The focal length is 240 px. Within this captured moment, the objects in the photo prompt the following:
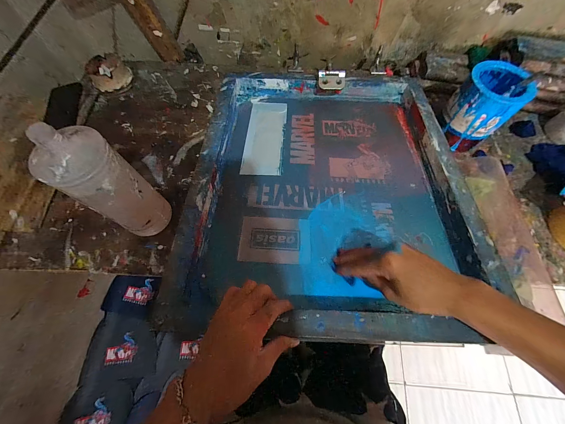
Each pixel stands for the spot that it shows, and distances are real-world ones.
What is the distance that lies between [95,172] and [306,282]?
0.307m

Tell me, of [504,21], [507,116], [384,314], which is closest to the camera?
[384,314]

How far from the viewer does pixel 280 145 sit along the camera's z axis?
49.5 cm

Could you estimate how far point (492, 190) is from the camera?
0.475m

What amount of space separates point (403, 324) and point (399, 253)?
0.293 ft

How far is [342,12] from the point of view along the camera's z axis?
1.817 ft

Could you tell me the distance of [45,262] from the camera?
1.429ft

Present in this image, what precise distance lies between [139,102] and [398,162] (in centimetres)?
61.8

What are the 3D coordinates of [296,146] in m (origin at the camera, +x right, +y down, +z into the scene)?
(0.029, -0.137, 0.494)

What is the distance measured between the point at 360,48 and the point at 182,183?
1.868ft

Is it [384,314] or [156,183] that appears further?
[156,183]

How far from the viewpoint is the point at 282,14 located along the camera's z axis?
566 millimetres

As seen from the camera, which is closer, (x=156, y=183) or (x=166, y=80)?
(x=156, y=183)

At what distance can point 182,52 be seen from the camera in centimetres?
64.0

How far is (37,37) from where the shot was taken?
64.8 centimetres

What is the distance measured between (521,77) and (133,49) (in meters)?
0.914

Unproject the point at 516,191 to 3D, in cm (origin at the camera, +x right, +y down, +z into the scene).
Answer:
(49.0, -4.4, 49.8)

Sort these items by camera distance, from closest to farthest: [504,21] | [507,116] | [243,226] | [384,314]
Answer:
[384,314] → [243,226] → [507,116] → [504,21]

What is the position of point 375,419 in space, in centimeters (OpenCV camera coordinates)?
(14.5, 32.4, 37.2)

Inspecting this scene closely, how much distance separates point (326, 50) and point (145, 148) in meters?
0.518

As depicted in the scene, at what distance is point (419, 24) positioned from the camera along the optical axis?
563 mm

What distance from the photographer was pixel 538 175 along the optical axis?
0.509m
